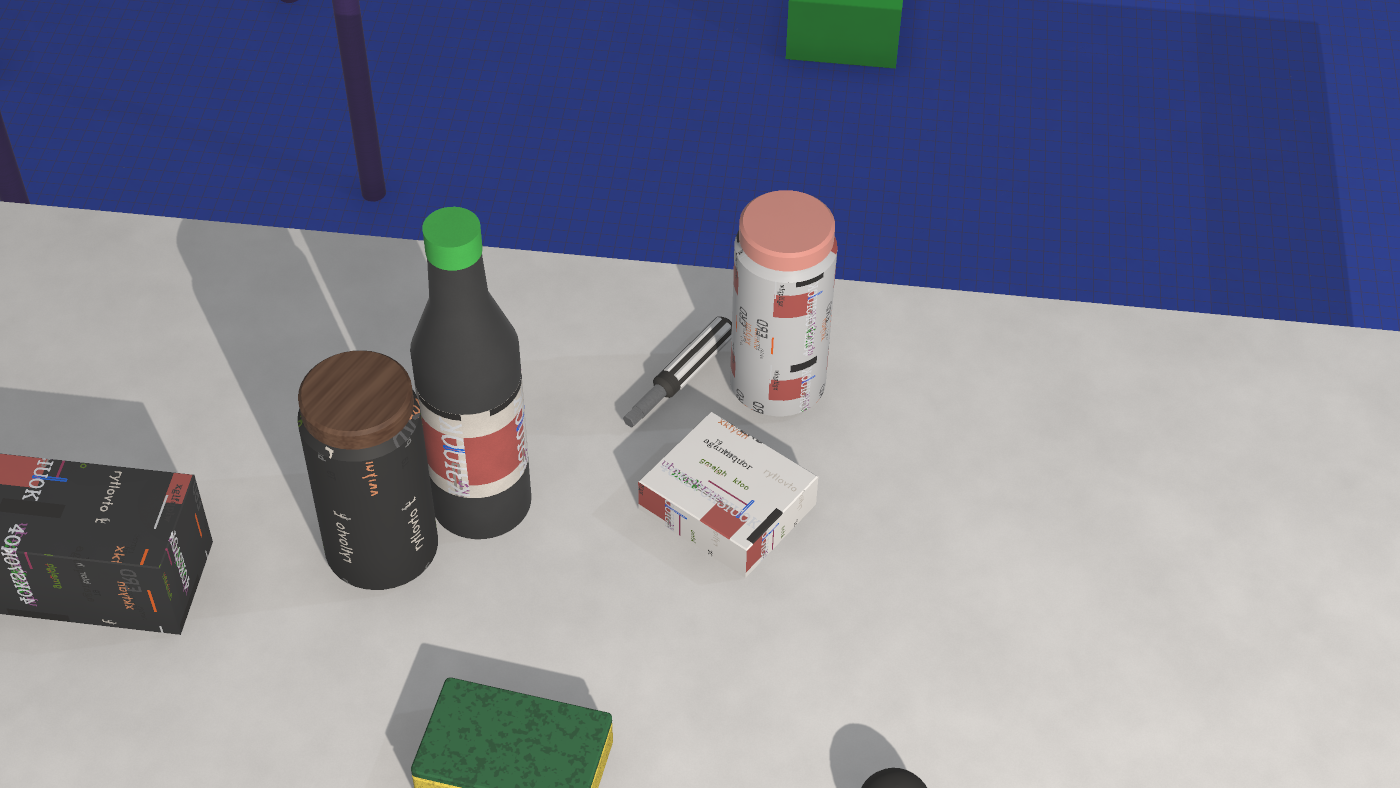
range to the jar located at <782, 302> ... 123cm.
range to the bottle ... 114cm.
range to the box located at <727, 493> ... 124cm.
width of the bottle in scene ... 6cm.
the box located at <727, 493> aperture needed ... 9cm.
